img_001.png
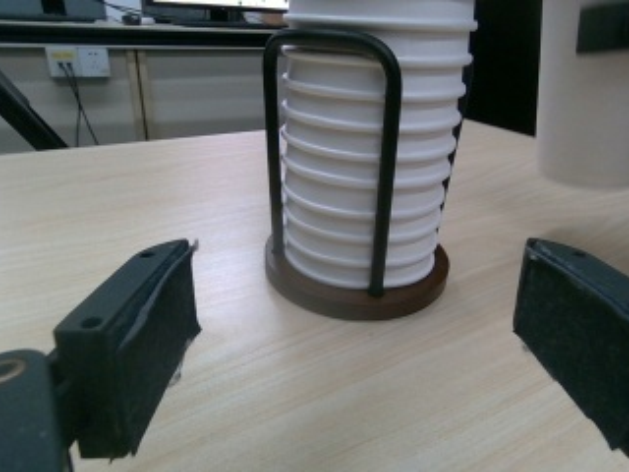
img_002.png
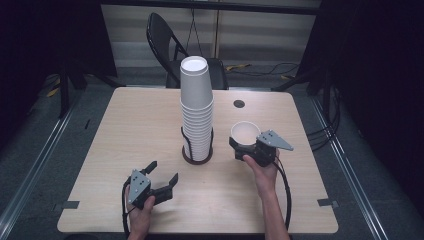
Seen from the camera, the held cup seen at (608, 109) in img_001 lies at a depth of 22.7 cm.
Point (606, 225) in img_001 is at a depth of 32.7 cm.
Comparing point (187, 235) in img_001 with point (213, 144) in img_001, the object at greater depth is point (213, 144) in img_001.
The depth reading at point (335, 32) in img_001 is 16.3 cm.
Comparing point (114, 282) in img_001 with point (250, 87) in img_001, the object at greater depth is point (250, 87) in img_001.
